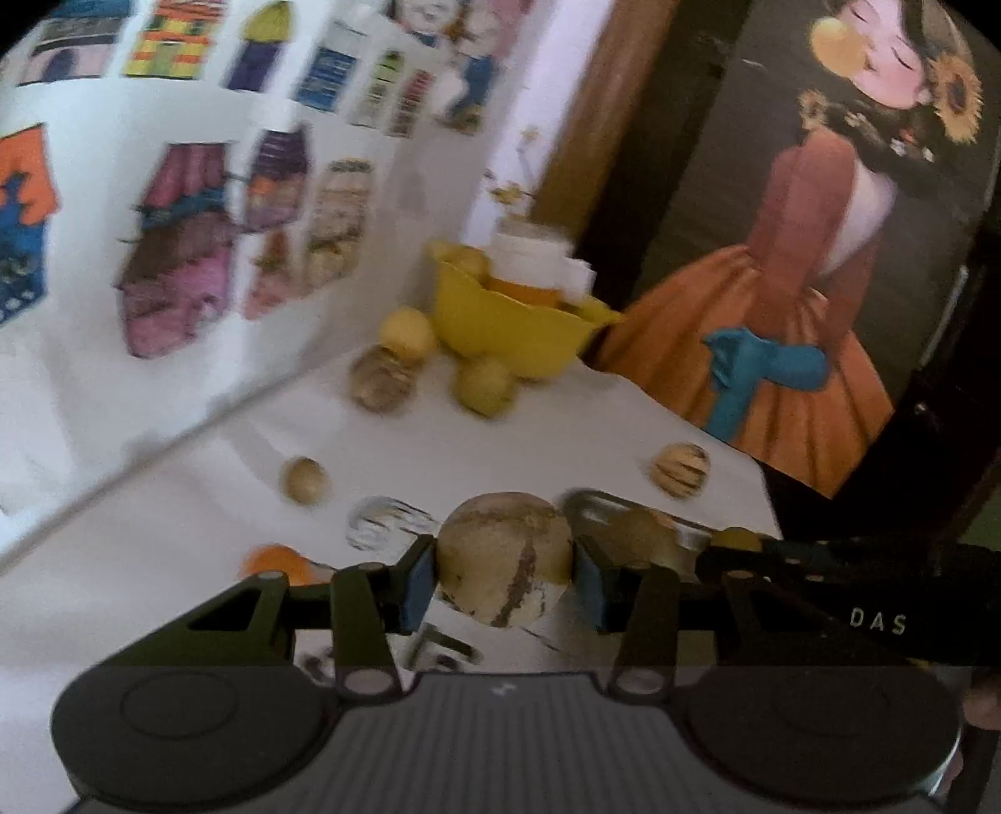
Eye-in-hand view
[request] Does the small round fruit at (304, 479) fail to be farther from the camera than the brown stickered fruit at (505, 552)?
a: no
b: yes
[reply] a
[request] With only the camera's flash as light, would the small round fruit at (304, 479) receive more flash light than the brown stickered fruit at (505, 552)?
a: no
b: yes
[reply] a
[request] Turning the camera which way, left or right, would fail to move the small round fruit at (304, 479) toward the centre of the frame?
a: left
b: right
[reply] b
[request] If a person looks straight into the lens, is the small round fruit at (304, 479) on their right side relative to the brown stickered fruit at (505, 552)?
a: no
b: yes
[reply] b
